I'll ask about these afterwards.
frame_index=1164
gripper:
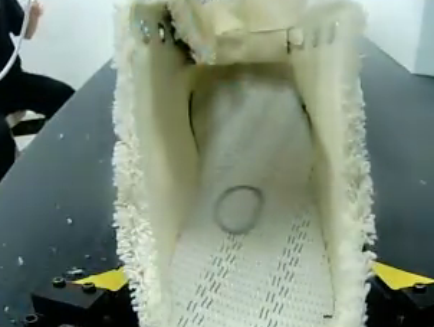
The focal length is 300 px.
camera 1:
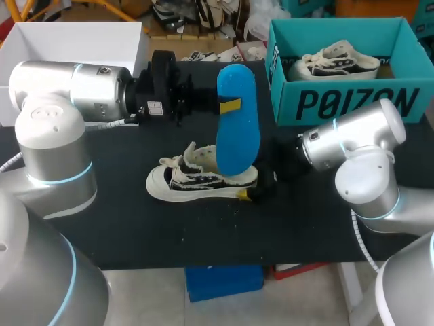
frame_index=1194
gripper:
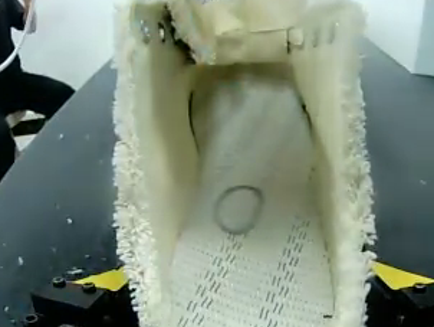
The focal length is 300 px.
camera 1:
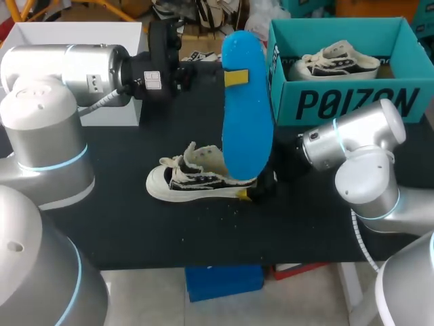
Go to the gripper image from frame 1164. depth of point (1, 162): 1026 mm
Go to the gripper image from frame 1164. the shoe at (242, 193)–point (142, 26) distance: 91 mm
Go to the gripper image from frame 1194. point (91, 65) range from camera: 1582 mm
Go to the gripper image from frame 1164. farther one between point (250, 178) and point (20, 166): point (20, 166)
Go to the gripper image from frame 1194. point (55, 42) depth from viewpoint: 1473 mm
